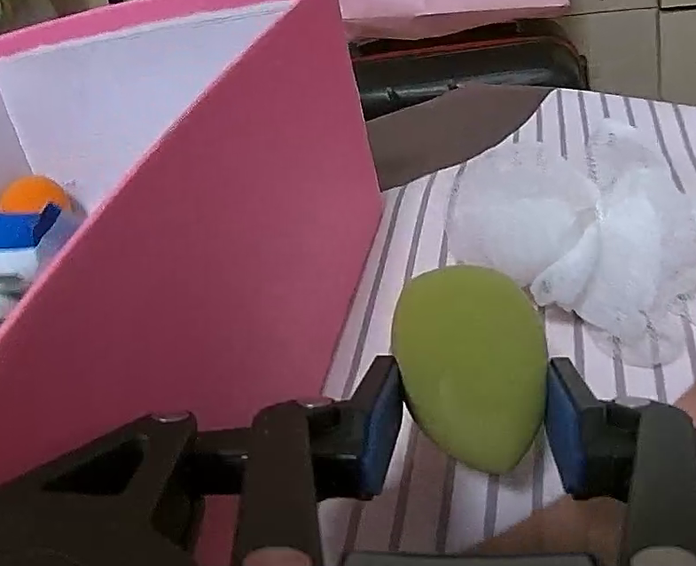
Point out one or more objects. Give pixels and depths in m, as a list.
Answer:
- green egg-shaped sponge [471,371]: 0.147 m
- storage box [247,167]: 0.173 m

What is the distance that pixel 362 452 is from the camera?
0.364 ft

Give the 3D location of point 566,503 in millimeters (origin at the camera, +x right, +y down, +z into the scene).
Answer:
(57, 62, 168)

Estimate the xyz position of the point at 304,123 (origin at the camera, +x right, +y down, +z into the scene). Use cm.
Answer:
(-1.5, -5.1, 21.0)

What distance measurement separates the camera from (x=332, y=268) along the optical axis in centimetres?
23.7

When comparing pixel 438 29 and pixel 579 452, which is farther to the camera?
pixel 438 29

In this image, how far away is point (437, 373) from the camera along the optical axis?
5.83 inches

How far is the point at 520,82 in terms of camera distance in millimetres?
713

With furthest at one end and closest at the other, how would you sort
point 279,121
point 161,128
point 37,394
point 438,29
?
1. point 438,29
2. point 161,128
3. point 279,121
4. point 37,394

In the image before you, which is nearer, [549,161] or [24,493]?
[24,493]

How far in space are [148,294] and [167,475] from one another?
5.4 centimetres

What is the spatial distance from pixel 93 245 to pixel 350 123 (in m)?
0.156

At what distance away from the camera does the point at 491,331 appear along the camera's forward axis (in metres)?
0.151

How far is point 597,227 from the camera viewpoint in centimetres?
19.5

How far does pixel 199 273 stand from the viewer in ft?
0.498

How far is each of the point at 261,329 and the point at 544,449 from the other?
0.087 meters

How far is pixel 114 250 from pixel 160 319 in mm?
20

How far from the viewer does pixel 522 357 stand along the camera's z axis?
14.7 centimetres
